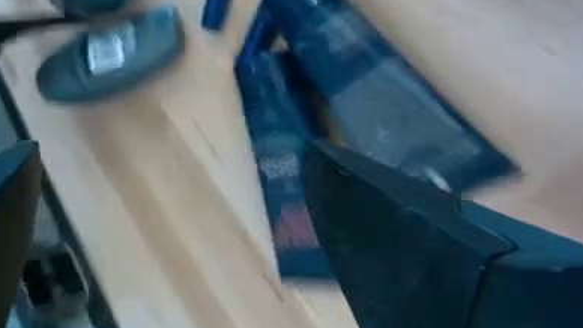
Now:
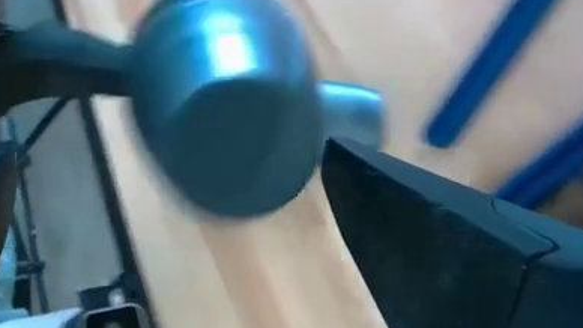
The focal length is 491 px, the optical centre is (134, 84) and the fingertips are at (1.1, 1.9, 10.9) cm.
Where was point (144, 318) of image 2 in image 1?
[74, 256]
